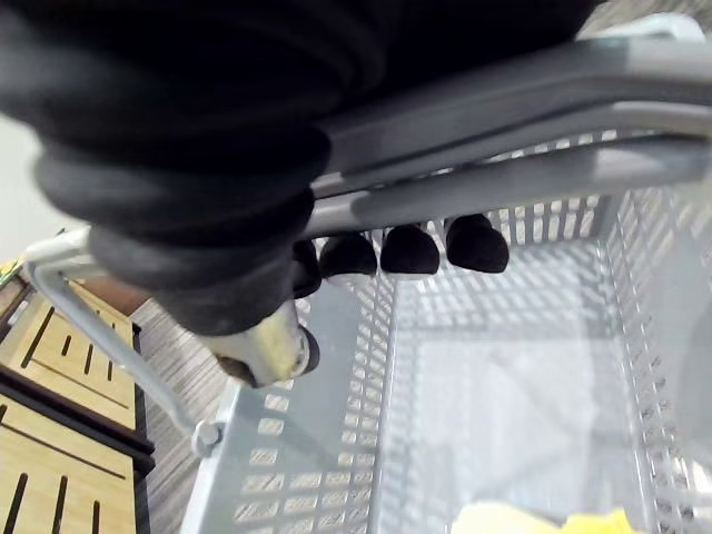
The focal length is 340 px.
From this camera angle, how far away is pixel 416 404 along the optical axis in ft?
1.031

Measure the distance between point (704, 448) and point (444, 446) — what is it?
0.566 feet

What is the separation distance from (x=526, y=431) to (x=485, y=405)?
35 mm

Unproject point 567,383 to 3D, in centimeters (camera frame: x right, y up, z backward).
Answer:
(18.1, -8.4, -27.6)

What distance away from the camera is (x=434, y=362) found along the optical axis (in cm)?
32.5

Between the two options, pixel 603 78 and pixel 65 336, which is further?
pixel 65 336

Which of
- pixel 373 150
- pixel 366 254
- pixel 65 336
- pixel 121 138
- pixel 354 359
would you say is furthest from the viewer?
pixel 65 336

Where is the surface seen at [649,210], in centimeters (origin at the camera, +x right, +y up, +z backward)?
(18.4, 4.2, -20.3)

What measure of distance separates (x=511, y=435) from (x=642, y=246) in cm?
17.0

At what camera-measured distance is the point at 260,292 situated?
0.068m

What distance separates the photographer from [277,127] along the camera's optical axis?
0.050m

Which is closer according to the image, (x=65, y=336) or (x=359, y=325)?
(x=359, y=325)

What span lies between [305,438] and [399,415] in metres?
0.126

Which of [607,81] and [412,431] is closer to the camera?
[607,81]

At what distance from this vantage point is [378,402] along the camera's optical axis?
12.47 inches

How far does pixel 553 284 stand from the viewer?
0.307 meters

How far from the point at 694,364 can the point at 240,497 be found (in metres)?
0.235

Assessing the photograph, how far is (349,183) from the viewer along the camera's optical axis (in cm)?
8.1

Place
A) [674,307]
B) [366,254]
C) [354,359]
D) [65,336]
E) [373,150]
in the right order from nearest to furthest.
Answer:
[373,150], [366,254], [674,307], [354,359], [65,336]

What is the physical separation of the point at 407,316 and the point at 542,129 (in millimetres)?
298

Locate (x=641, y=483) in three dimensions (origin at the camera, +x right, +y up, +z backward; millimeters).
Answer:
(208, -143, -233)

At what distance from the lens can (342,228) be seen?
0.296 ft

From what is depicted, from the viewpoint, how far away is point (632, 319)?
0.815 ft
